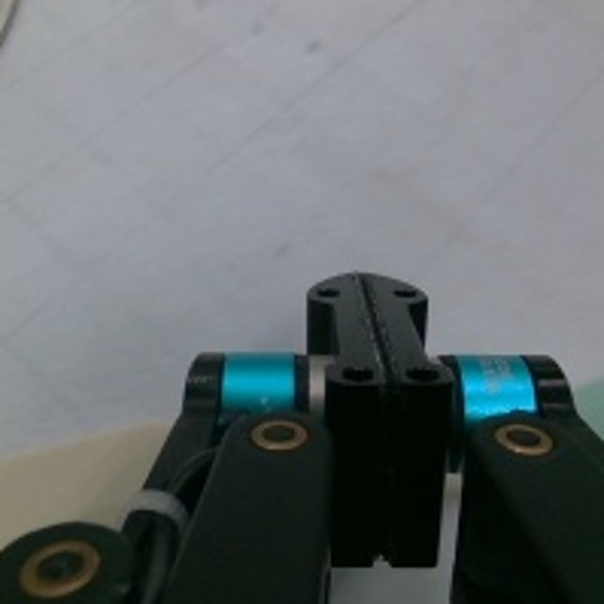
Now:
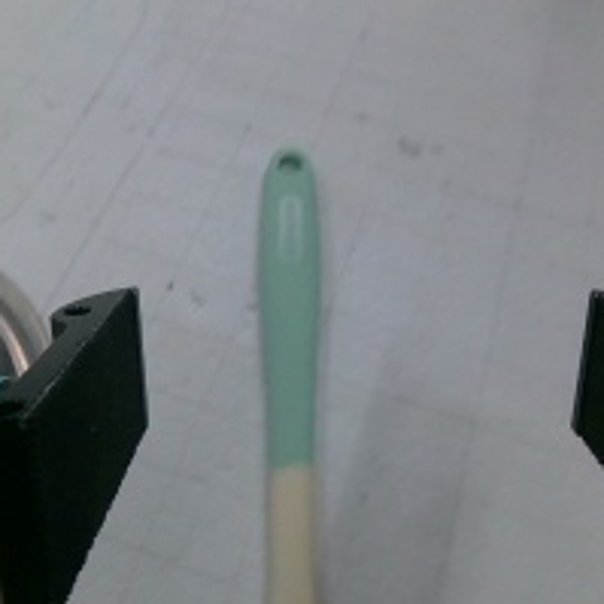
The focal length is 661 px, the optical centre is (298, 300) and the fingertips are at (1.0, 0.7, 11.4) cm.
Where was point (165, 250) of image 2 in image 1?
out of view
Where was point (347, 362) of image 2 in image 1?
[332, 116]
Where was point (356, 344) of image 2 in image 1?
[356, 104]
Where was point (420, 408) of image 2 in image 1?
[398, 190]
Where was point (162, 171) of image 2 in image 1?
out of view
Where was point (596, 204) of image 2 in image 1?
out of view
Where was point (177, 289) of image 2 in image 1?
out of view
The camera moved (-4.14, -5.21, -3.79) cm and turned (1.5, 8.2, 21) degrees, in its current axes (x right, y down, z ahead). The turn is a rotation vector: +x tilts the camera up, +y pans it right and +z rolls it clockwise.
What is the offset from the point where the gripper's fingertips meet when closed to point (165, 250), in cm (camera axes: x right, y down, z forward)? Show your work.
Same point in image 1: out of view, so can't triangulate
Depth by eye ≈ 20.4 cm
Right of the camera = (x - centre x) * depth / focal length = (165 - 298) * 20.4 / 661 = -4.1 cm
Down from the camera = (y - centre y) * depth / focal length = (250 - 300) * 20.4 / 661 = -1.5 cm
Offset = (right, down, depth) - fingertips = (-4.1, -1.5, 20.4) - (1.0, 0.7, 11.4) = (-5.1, -2.2, 9.0) cm
Would closing now pinch that exact spot? no
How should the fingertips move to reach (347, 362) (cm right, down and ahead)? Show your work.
Same point in image 1: (332, 116)
Lens distortion: small
With the camera's turn undone = (332, 116) rotated by (-1.5, -8.2, -21) degrees = (174, 150)
Parallax in y = 150 - 362 = -212 px
Pixels from centre = 150 - 300 = -150 px
Depth = (focal length * move down - pixels from centre * move ahead) / parallax = (661 * (-5.21) - (-150) * (-3.79)) / (-212) = (-3443.81 - 568.5) / (-212) = -4012.31 / (-212) = 18.9 cm
Right of the camera = (x - centre x) * depth / focal length = (347 - 298) * 18.9 / 661 = 1.4 cm
Down from the camera = (y - centre y) * depth / focal length = (362 - 300) * 18.9 / 661 = 1.8 cm
Offset = (right, down, depth) - fingertips = (1.4, 1.8, 18.9) - (1.0, 0.7, 11.4) = (0.4, 1.1, 7.5) cm
Would closing now pinch that exact spot? no
